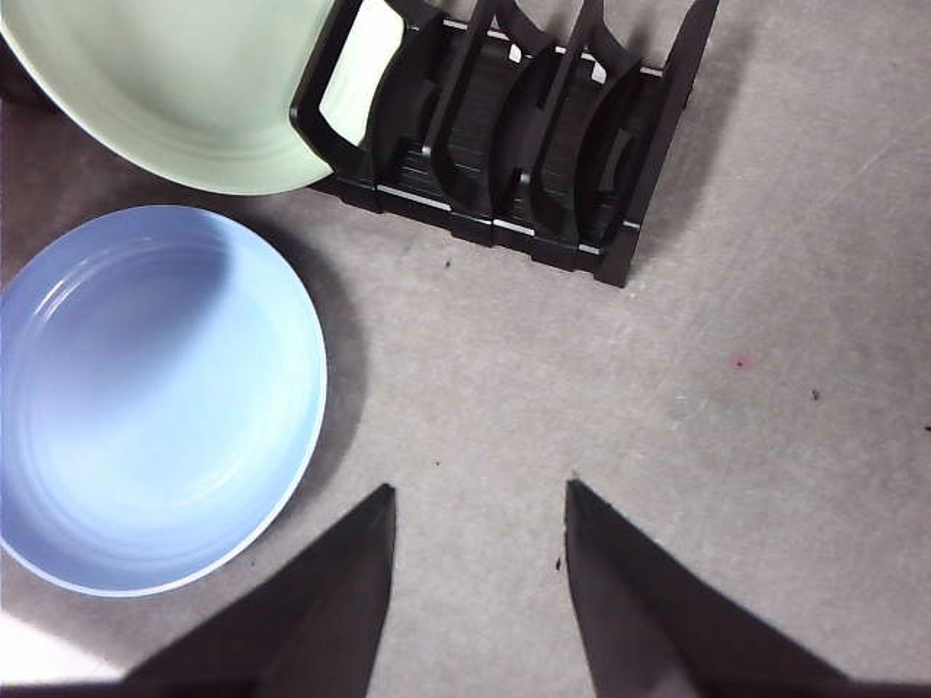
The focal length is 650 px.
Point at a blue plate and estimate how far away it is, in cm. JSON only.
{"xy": [163, 348], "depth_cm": 36.2}
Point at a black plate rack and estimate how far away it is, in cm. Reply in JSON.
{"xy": [512, 138], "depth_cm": 35.3}
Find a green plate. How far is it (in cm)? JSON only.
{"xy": [182, 86], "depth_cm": 32.3}
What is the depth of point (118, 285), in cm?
36.9
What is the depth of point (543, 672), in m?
0.313
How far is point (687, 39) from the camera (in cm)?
28.5
